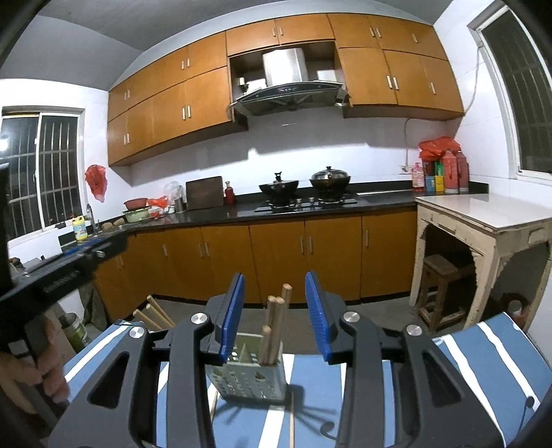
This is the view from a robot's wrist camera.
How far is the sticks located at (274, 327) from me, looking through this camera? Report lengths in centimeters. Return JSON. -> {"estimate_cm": 20.3}
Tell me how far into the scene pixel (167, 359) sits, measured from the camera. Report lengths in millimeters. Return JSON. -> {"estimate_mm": 63}
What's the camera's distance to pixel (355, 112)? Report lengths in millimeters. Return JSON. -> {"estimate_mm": 1474}
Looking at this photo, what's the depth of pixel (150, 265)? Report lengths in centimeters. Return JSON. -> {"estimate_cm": 170.4}
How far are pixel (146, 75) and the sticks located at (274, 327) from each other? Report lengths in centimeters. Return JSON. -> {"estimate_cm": 246.7}
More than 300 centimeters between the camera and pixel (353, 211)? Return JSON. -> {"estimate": false}
